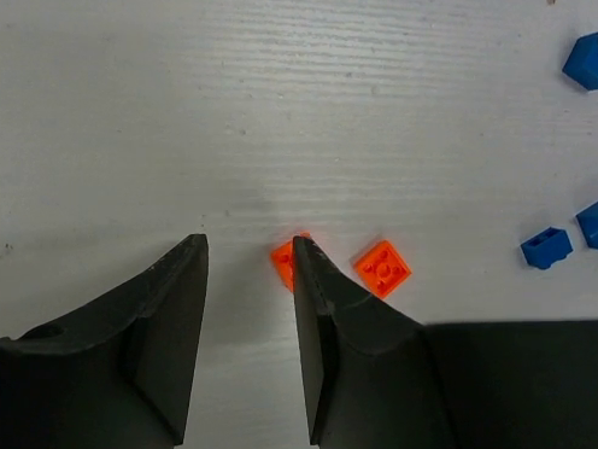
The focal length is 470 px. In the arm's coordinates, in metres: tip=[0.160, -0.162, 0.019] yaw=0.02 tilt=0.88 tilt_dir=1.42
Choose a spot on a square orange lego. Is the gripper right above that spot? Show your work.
Square orange lego: pixel (382, 267)
Spot straight below the gripper: (247, 238)
Offset right in the image ≈ 0.051 m
Offset up in the image ≈ -0.013 m
Image right, in the arm's axes = (cos(yaw), sin(yaw)) = (cos(0.02), sin(0.02)) = (1.000, 0.020)
Image up, in the arm's axes = (-sin(yaw), cos(yaw)) = (-0.020, 1.000)
Move = offset right * image right + offset up * image up = 0.051 * (1.000, 0.020) + (-0.013) * (-0.020, 1.000) = (0.051, -0.012) m
Goal = tip + move = (0.160, -0.162) + (0.051, -0.012) = (0.211, -0.174) m
Length of the move = sqrt(0.051^2 + (-0.012)^2) = 0.052 m
Lined up (within 0.02 m)? 0.052 >= 0.02, so no
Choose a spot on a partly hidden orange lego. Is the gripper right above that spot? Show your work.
Partly hidden orange lego: pixel (282, 260)
Spot straight below the gripper: (247, 238)
Offset right in the image ≈ 0.013 m
Offset up in the image ≈ -0.008 m
Image right, in the arm's axes = (cos(yaw), sin(yaw)) = (cos(0.02), sin(0.02)) = (1.000, 0.020)
Image up, in the arm's axes = (-sin(yaw), cos(yaw)) = (-0.020, 1.000)
Move = offset right * image right + offset up * image up = 0.013 * (1.000, 0.020) + (-0.008) * (-0.020, 1.000) = (0.013, -0.008) m
Goal = tip + move = (0.160, -0.162) + (0.013, -0.008) = (0.173, -0.170) m
Length of the move = sqrt(0.013^2 + (-0.008)^2) = 0.015 m
Lined up (within 0.02 m)? 0.015 < 0.02, so yes
